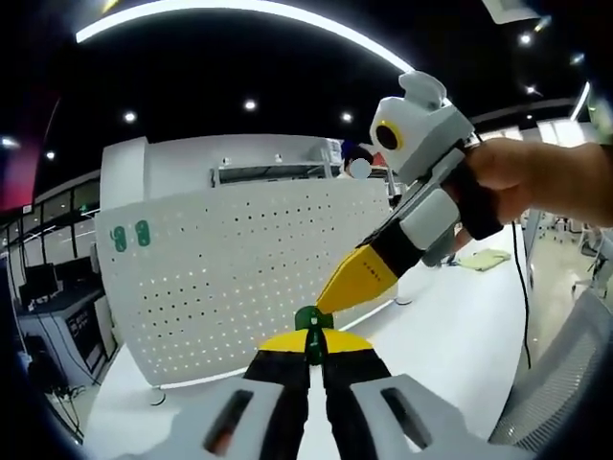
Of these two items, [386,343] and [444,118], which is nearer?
[444,118]

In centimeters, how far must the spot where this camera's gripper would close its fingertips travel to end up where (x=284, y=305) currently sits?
28.7

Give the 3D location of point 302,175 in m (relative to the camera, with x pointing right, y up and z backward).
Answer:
(-0.150, 0.947, -3.171)

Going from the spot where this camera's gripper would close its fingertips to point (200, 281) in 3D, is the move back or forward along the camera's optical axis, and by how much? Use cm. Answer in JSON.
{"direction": "forward", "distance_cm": 18.7}

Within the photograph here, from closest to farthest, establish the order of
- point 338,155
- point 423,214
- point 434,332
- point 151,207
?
point 423,214
point 151,207
point 434,332
point 338,155

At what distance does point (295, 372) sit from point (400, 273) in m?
0.07

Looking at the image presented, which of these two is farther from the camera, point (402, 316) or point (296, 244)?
point (402, 316)

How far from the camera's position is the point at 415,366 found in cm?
26.8

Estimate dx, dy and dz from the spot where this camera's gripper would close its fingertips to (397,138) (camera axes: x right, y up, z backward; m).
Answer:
(0.067, 0.122, -0.005)

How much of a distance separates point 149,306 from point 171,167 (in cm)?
275.0

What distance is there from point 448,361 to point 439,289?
0.34 m

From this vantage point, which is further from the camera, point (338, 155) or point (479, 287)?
point (338, 155)

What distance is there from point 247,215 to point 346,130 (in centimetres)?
395.8

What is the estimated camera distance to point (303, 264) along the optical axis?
0.41m

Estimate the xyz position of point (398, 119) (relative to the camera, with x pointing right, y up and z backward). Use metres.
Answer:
(0.063, 0.083, -0.119)

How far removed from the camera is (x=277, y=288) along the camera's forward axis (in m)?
0.38

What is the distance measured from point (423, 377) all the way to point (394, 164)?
1.077 ft

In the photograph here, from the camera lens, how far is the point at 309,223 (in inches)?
16.75

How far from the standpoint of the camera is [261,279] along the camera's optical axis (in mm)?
369

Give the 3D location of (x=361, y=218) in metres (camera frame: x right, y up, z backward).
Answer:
(0.126, 0.039, -0.500)

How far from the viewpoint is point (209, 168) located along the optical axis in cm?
248.1

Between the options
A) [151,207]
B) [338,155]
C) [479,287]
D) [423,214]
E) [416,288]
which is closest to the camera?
[423,214]

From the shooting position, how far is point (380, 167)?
133.05 inches

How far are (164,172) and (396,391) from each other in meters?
3.06

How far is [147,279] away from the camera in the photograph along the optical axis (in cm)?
26.1

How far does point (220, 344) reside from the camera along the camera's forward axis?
32.0 cm

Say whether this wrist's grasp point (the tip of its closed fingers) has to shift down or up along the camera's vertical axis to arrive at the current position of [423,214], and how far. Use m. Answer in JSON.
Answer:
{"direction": "up", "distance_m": 0.061}
